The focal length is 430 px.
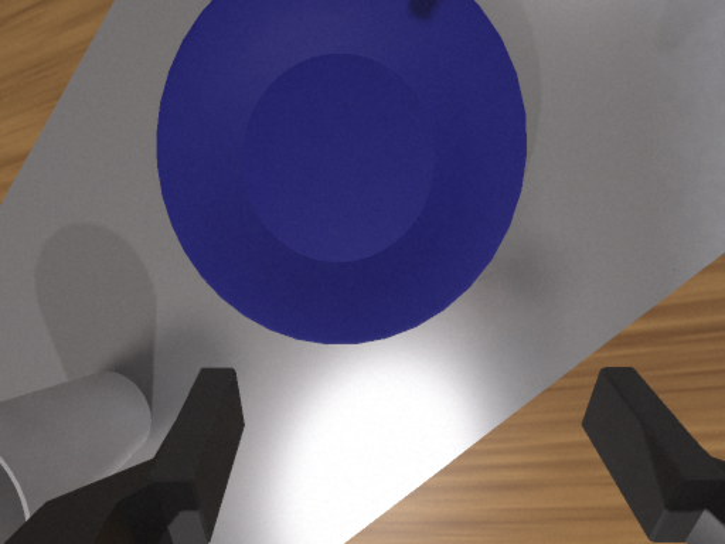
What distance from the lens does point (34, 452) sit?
0.205 metres

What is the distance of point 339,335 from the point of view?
0.216 m

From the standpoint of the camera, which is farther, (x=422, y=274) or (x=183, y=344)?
(x=183, y=344)

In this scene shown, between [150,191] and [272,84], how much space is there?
100mm

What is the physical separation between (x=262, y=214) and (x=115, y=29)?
0.447ft

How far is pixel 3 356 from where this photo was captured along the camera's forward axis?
0.309 metres

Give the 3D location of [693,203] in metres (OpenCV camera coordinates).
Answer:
(0.144, -0.030, 0.186)

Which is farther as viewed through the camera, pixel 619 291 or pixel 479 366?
pixel 479 366

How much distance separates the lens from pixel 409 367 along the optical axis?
23.2 cm

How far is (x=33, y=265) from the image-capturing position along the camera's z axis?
0.287 m

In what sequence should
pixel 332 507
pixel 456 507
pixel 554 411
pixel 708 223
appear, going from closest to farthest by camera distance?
1. pixel 708 223
2. pixel 554 411
3. pixel 456 507
4. pixel 332 507

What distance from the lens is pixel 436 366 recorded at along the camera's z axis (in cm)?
22.8

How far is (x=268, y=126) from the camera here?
0.224m

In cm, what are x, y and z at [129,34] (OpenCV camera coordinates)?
(-13.1, -13.3, 24.0)

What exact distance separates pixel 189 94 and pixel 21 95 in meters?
0.135

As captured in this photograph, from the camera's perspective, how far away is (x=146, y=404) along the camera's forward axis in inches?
11.09

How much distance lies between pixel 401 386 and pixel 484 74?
0.522ft
